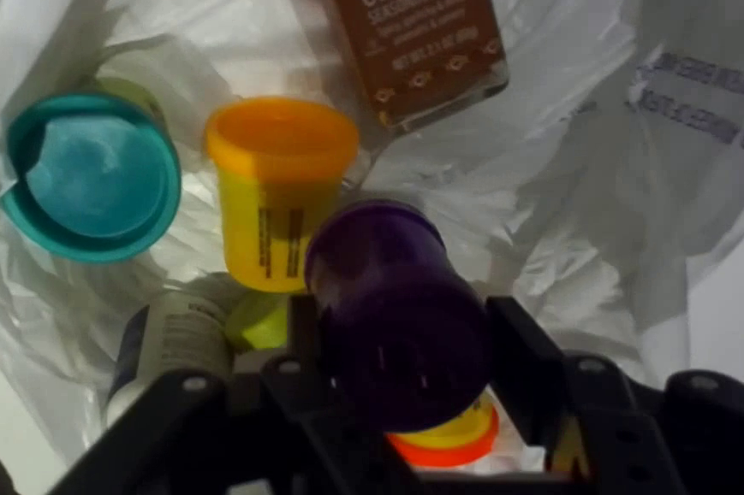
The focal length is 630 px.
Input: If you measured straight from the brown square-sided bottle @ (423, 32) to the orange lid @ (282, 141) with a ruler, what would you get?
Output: 2.1 inches.
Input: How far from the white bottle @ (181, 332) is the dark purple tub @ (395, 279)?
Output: 4.1 inches.
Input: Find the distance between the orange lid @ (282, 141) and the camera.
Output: 7.7 inches.
